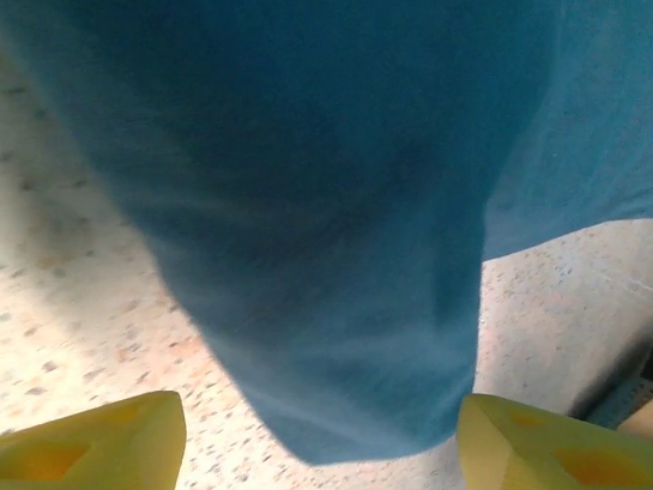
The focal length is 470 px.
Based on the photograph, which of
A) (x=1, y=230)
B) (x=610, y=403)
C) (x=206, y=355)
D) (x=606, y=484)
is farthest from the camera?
(x=610, y=403)

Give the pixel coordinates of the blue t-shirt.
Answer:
(326, 174)

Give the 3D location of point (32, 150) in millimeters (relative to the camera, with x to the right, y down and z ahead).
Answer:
(-58, -19, 89)

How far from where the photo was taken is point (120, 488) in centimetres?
6.6

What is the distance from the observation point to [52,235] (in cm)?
9.9

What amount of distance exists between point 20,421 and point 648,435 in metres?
0.531

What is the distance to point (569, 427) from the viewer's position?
0.246 ft

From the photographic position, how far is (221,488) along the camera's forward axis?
181 millimetres

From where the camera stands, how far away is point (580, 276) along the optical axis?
0.312 metres

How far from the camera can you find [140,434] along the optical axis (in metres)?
0.073

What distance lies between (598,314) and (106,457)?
0.405 metres

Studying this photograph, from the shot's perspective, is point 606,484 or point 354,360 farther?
point 354,360

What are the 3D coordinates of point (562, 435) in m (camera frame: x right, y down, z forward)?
(0.037, 0.030, 0.072)

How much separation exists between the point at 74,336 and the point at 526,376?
323 mm

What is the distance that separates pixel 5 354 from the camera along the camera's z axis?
0.342ft

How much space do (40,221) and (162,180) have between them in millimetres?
43

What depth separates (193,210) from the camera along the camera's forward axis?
0.076 meters

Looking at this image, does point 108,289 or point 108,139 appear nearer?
point 108,139
